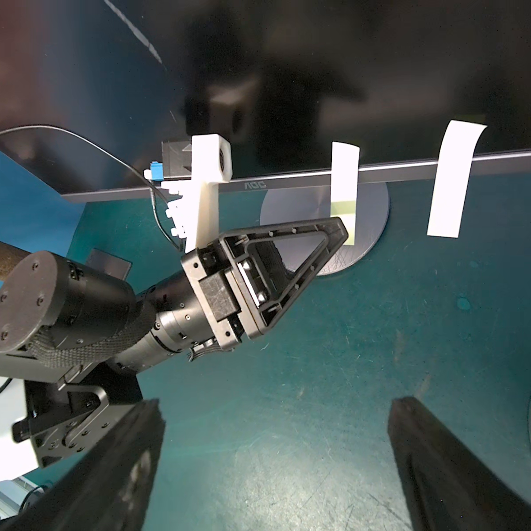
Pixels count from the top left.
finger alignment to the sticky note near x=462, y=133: Right 12.0 cm and up 6.7 cm
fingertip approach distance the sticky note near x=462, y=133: 13.6 cm
